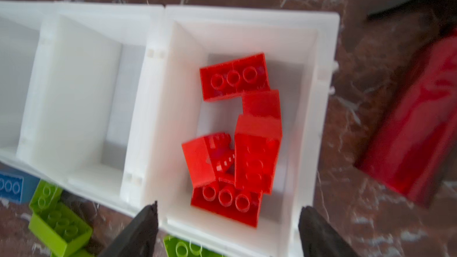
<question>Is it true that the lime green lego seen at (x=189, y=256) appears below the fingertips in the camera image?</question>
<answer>Yes.</answer>
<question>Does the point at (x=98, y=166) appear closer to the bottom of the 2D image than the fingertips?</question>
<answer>No.</answer>
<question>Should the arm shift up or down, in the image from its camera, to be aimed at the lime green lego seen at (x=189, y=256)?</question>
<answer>Down.</answer>
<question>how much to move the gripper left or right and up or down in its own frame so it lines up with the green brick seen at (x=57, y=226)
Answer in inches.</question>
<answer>Left 7.8 inches, then down 5.5 inches.</answer>
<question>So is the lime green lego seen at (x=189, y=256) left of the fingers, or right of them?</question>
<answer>Left.</answer>
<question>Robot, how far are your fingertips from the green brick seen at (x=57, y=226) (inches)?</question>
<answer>10.2 inches.</answer>
